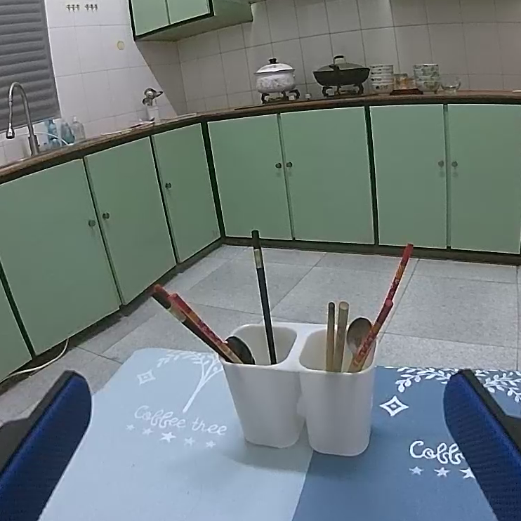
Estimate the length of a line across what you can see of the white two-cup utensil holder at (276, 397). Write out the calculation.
Actual size: about 14.3 cm
Opposite edges: (226, 379), (372, 394)
Apparent size = sqrt((372 - 226)^2 + (394 - 379)^2) = 147 px
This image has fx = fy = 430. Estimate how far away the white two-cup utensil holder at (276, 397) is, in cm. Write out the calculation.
Distance from the camera = focal length * actual size / apparent size = 430 * 14.3 / 147 = 41.8 cm
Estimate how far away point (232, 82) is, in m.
2.73
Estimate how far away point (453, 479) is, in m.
0.36
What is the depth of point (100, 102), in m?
2.30
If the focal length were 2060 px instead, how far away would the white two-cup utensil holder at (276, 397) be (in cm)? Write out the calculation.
Distance from the camera = focal length * actual size / apparent size = 2060 * 14.3 / 147 = 200.4 cm
